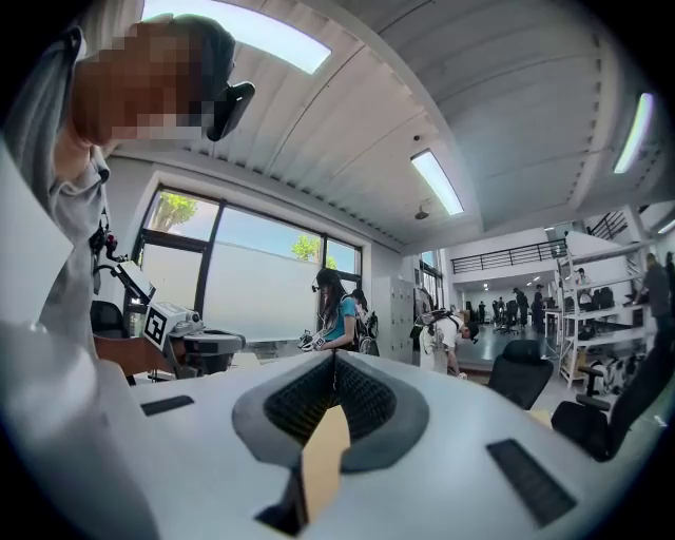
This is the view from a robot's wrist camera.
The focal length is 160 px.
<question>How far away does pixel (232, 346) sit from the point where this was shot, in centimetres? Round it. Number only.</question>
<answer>22</answer>
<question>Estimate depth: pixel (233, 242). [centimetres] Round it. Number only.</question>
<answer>184</answer>
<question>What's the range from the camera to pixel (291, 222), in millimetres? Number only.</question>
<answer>2314</answer>
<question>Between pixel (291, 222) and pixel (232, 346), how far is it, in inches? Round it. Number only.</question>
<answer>92</answer>
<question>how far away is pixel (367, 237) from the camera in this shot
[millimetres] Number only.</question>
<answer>2864</answer>
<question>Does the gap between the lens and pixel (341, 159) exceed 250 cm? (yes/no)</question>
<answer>No.</answer>
